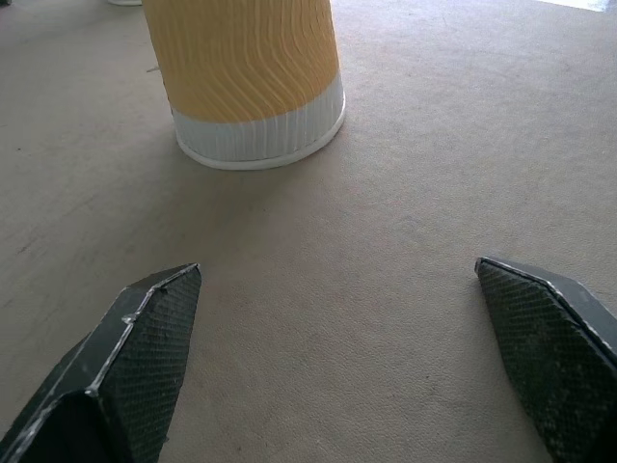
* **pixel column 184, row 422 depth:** 86 mm
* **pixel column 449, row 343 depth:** 92 mm
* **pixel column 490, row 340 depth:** 91 mm
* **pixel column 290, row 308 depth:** 102 mm
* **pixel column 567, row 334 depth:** 66 mm
